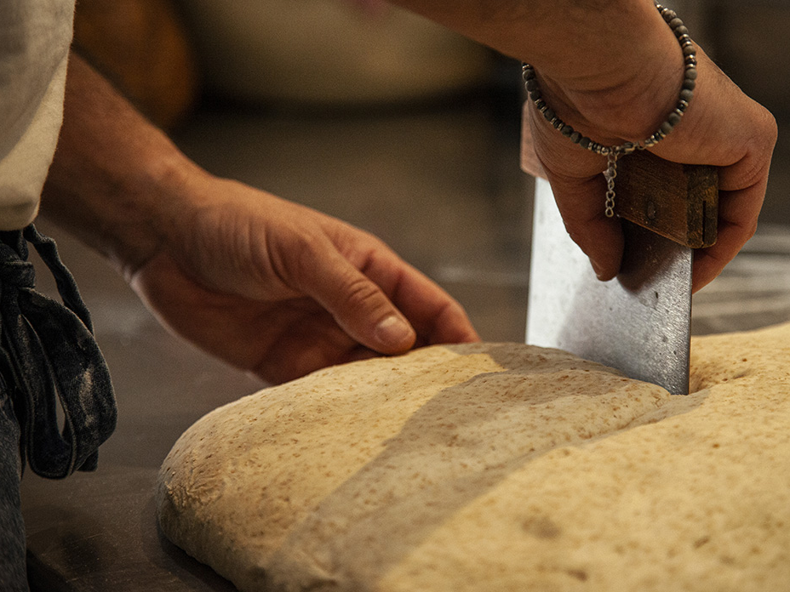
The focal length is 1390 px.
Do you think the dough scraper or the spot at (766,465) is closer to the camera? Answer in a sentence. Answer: Of the dough scraper and the spot at (766,465), the one in front from the camera's view is the spot at (766,465).
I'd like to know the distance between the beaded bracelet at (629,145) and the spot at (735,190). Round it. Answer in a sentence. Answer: Measured in 3D, the distance from the beaded bracelet at (629,145) to the spot at (735,190) is 6 cm.
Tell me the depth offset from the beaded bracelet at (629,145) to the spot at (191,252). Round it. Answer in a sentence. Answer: The depth gap between the beaded bracelet at (629,145) and the farther spot at (191,252) is 16 cm.
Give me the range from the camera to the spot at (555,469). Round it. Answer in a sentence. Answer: The spot at (555,469) lies at roughly 60 cm from the camera.
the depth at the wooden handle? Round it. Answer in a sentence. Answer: The wooden handle appears at a camera distance of 67 cm.
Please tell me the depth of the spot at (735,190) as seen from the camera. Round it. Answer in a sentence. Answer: From the lens, the spot at (735,190) is about 67 cm away.
